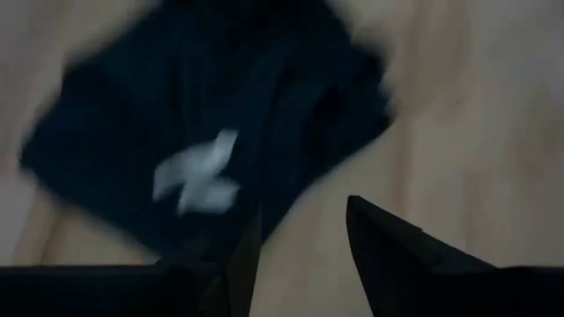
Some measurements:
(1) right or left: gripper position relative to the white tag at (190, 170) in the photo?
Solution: Right.
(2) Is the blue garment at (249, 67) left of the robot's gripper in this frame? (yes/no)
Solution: Yes.
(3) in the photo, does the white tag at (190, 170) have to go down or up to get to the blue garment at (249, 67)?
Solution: Up.
